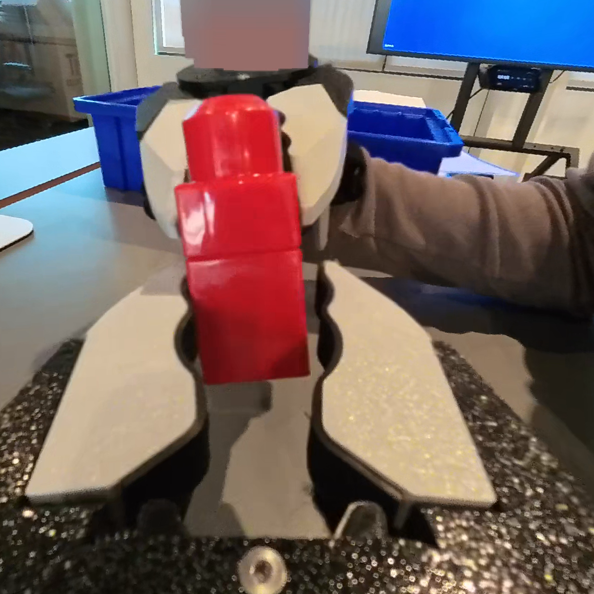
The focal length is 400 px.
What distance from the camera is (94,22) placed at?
3.495 m

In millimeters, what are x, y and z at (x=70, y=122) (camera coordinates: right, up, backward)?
(-2324, 1778, -3834)

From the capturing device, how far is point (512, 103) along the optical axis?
338.7 cm

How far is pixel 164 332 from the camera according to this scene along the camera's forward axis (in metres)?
0.092

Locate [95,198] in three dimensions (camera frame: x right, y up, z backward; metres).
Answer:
(-0.243, 0.118, -0.454)

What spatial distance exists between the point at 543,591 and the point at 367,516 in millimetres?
23

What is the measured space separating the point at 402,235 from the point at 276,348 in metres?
0.204

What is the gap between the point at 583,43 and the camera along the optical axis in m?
2.335

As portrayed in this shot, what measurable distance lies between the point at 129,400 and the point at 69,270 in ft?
0.953

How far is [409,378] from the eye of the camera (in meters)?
0.086

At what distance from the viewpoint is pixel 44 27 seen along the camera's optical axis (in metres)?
3.337

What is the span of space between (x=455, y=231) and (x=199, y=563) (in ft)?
0.938

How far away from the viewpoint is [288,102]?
169 mm

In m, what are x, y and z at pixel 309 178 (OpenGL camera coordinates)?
(0.003, 0.038, -0.130)

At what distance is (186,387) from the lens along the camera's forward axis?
3.10 inches

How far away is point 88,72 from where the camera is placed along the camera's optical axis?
11.889ft
